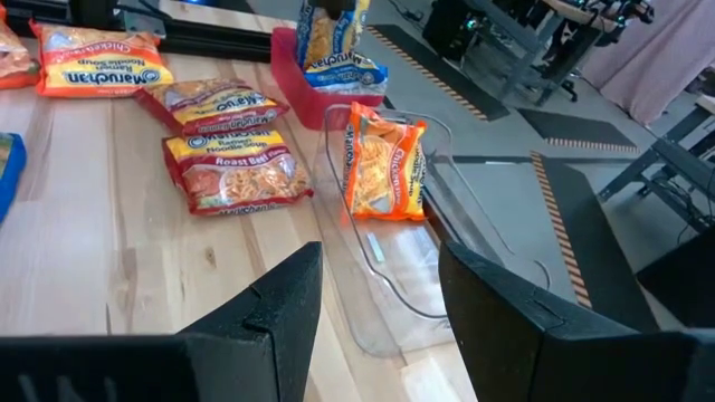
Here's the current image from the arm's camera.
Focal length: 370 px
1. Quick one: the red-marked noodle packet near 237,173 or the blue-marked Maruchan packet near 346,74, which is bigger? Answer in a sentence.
Looking at the red-marked noodle packet near 237,173 and the blue-marked Maruchan packet near 346,74, the one that is larger in reality is the red-marked noodle packet.
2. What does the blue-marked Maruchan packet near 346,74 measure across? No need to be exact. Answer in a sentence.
The blue-marked Maruchan packet near 346,74 measures 0.06 m across.
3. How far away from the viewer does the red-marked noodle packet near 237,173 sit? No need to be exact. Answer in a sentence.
The red-marked noodle packet near 237,173 lies at roughly 0.38 m from the camera.
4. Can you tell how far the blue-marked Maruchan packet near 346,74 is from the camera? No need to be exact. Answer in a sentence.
From the viewpoint of this photo, the blue-marked Maruchan packet near 346,74 is 0.52 m away.
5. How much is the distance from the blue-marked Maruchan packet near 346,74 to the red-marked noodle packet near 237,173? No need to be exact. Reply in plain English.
Straight-line distance, the blue-marked Maruchan packet near 346,74 to the red-marked noodle packet near 237,173: 0.23 m.
